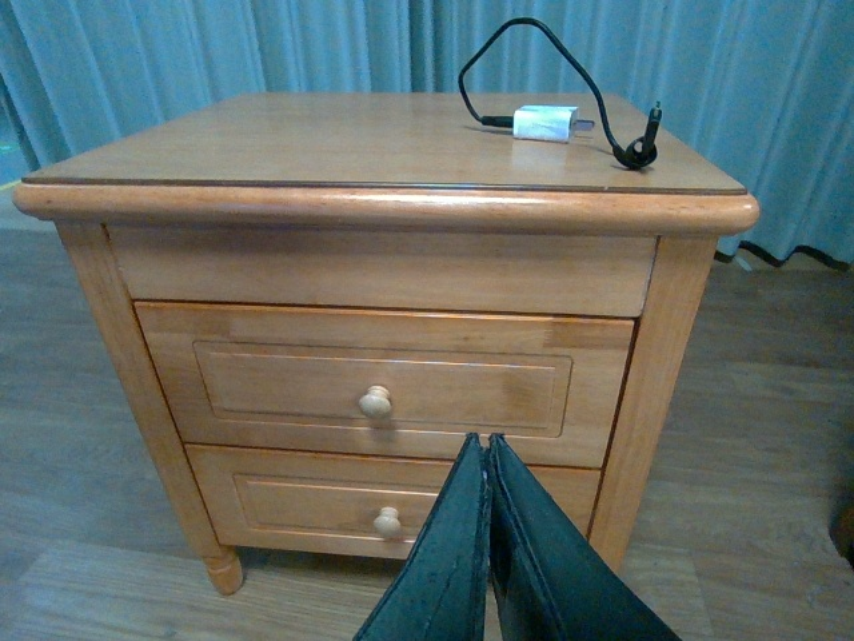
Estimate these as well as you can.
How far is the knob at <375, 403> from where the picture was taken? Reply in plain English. It's 40.9 cm away.
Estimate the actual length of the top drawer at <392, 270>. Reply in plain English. Estimated 37.5 cm.
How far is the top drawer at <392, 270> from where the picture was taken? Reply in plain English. I'd estimate 36.7 cm.
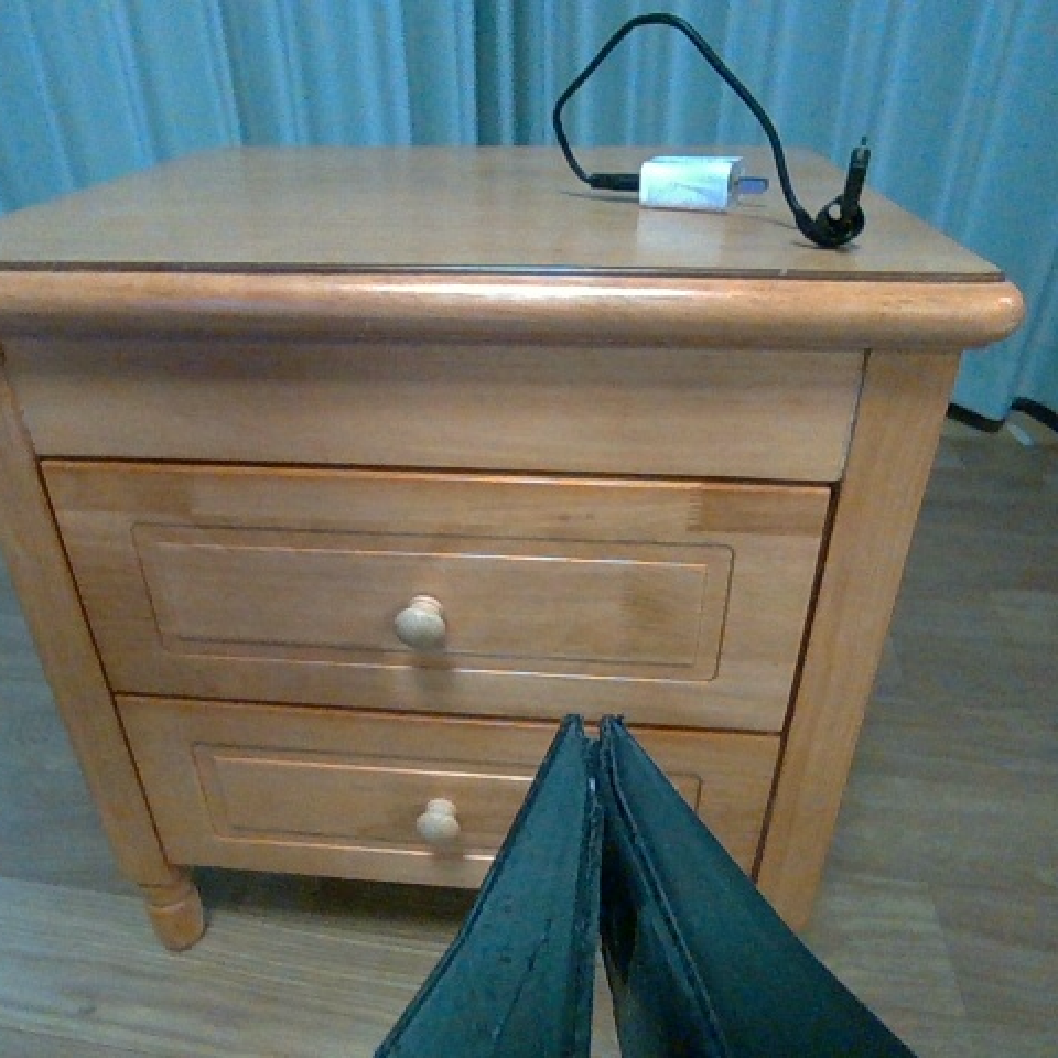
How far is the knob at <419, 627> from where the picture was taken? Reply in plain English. It's 42.6 cm away.
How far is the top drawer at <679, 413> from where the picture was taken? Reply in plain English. I'd estimate 37.6 cm.
